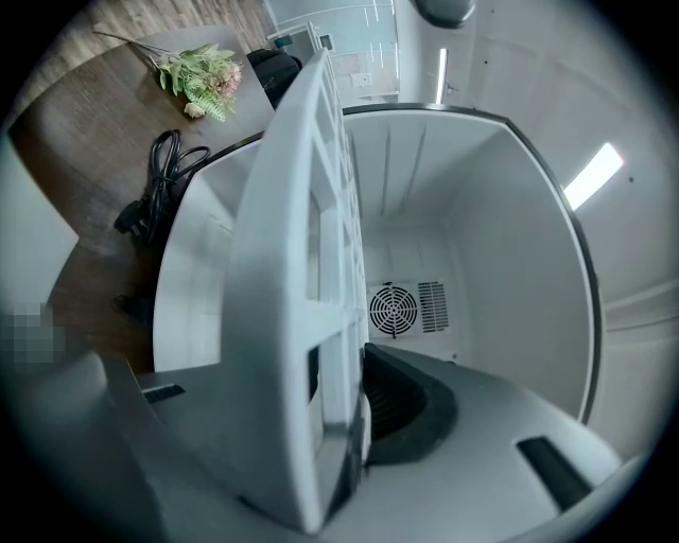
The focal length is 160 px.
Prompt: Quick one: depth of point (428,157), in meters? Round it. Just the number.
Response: 0.16

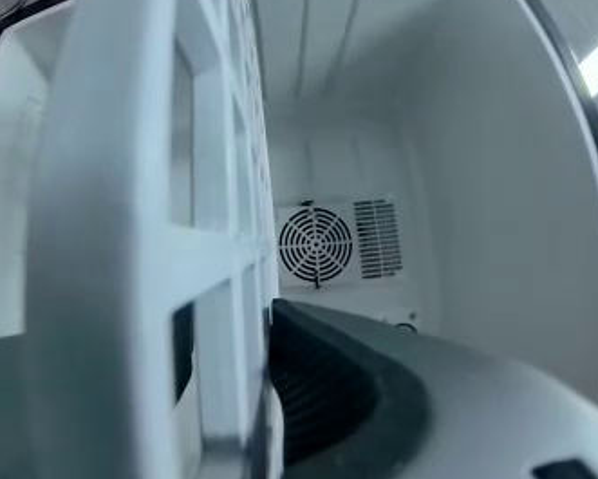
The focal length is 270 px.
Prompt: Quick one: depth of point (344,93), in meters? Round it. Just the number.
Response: 0.29

